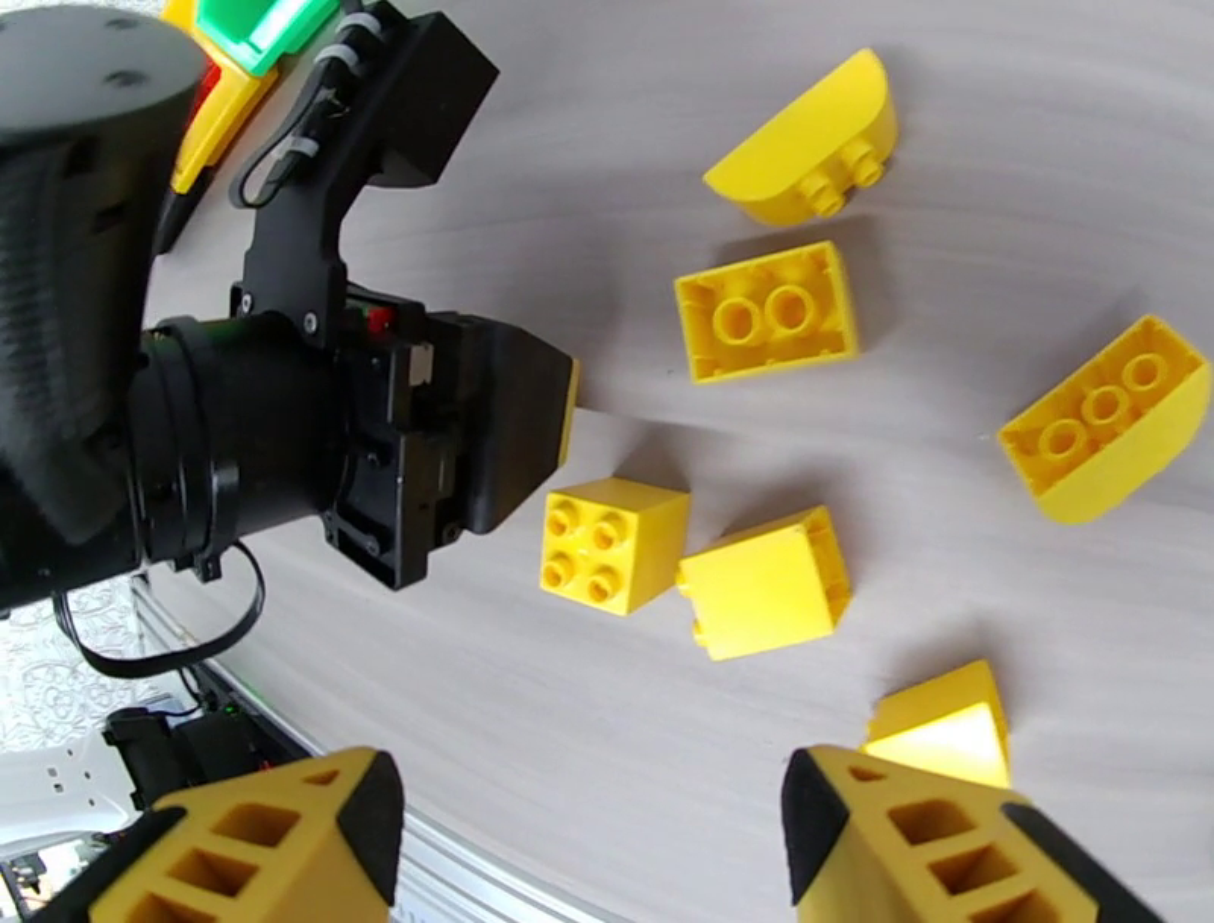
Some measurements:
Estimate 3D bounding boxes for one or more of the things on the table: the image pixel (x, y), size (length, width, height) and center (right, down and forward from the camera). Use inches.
- yellow toy building block: [838, 135]; [2.4, 1.0, 1.3]; [2.5, -3.4, 6.3] in
- yellow toy building block: [783, 583]; [1.7, 1.4, 1.3]; [1.9, 1.3, 7.2] in

